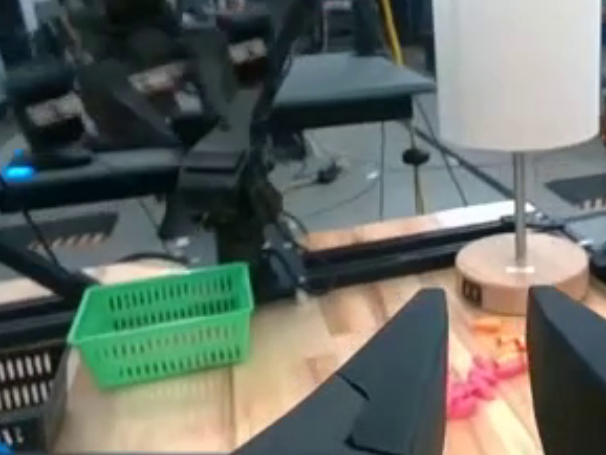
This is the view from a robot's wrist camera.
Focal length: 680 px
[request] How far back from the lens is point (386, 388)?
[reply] approx. 0.07 m
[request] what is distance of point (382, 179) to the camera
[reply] approx. 3.77 m
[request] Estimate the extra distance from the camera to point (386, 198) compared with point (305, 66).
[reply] approx. 1.95 m
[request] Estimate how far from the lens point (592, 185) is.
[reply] approx. 3.33 m
